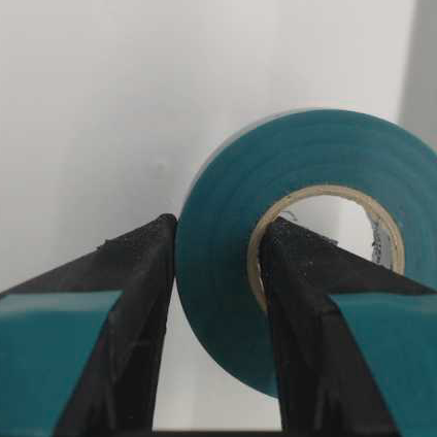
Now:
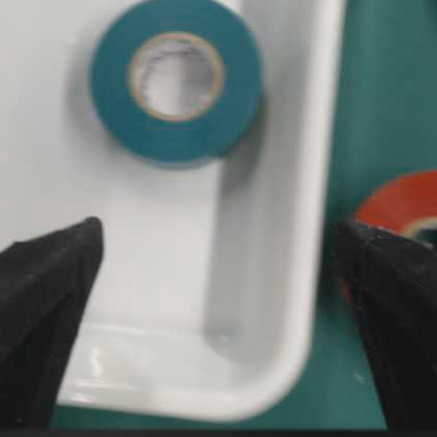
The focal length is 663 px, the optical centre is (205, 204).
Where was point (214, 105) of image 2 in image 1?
hidden
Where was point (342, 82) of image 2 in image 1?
out of view
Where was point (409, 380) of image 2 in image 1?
on the gripper
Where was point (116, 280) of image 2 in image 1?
out of view
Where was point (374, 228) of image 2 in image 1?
on the gripper
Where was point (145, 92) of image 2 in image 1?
hidden
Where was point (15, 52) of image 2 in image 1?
[82, 165]
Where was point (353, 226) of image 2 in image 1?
on the gripper
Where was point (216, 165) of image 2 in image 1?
hidden
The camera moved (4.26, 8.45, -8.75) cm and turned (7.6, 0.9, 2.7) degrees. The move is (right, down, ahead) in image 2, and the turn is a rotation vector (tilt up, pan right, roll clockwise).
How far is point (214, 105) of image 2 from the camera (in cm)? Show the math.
In image 1: hidden, so can't triangulate
Depth by eye ≈ 26.6 cm
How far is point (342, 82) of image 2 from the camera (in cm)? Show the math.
In image 1: out of view, so can't triangulate
Depth by eye ≈ 28.9 cm
